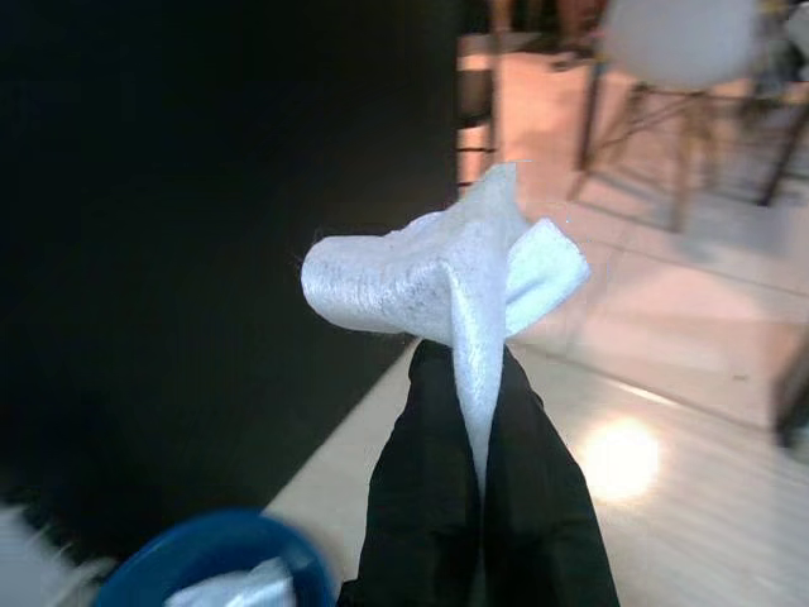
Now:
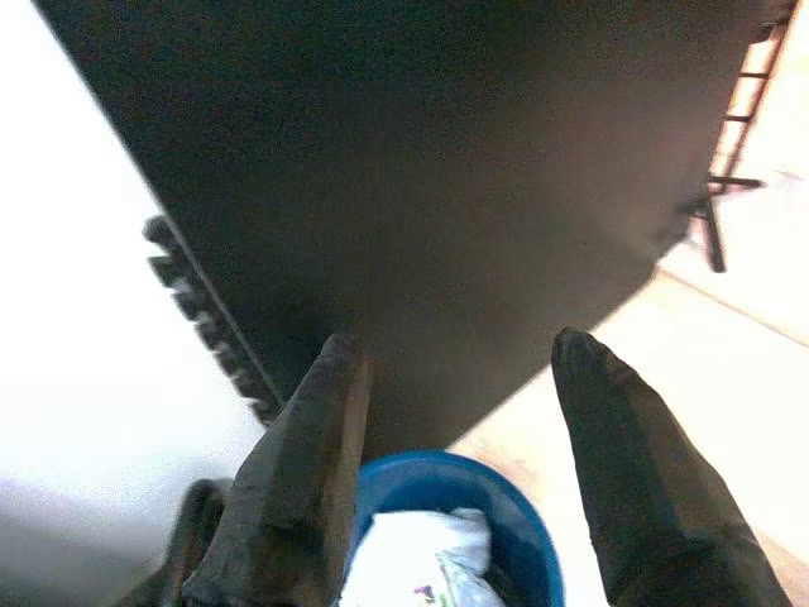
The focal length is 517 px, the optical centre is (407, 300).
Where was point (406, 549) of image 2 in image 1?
out of view
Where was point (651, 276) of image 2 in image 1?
hidden
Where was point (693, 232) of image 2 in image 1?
hidden
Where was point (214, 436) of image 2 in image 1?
out of view
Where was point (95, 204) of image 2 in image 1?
out of view
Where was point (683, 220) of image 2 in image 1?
hidden
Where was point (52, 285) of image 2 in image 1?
out of view
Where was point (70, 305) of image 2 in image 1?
out of view
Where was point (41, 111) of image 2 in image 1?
out of view
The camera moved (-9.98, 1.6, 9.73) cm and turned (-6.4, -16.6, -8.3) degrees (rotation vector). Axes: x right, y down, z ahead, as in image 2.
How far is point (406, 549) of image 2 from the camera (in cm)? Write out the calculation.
Same point in image 1: out of view, so can't triangulate
Depth by eye ≈ 64.3 cm
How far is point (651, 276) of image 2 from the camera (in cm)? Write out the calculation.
Same point in image 1: hidden, so can't triangulate
Depth by eye ≈ 109.1 cm
